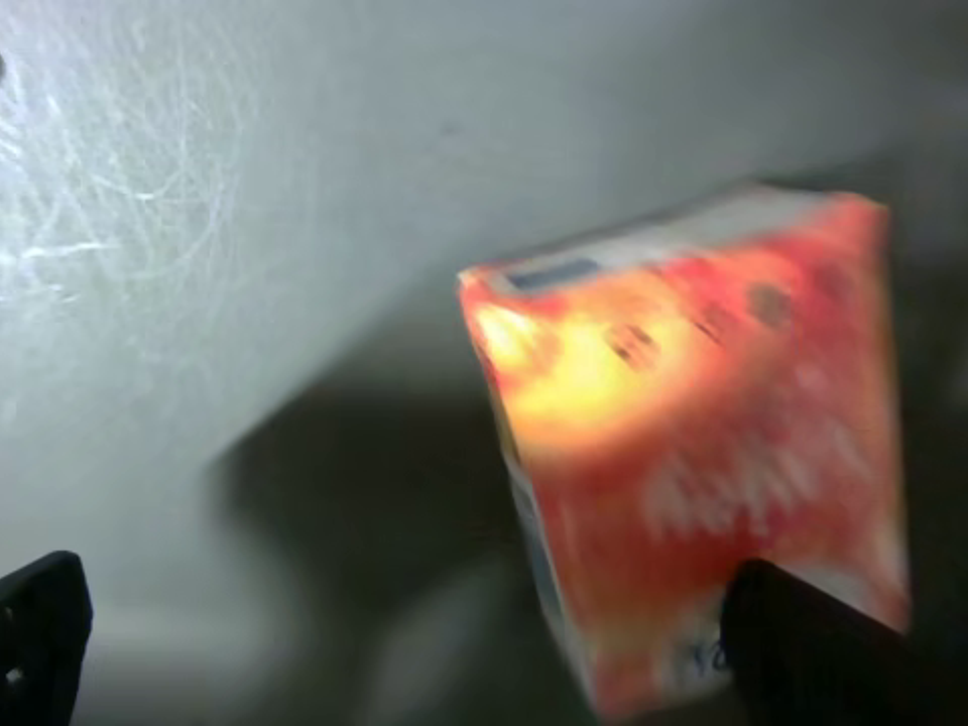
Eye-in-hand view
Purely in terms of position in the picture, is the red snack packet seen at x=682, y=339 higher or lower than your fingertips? The red snack packet seen at x=682, y=339 is higher in the picture.
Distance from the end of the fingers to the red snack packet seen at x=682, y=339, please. Straight-line range from the fingertips to the red snack packet seen at x=682, y=339: 2.1in.
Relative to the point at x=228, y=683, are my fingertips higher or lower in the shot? The fingertips are higher in the shot.
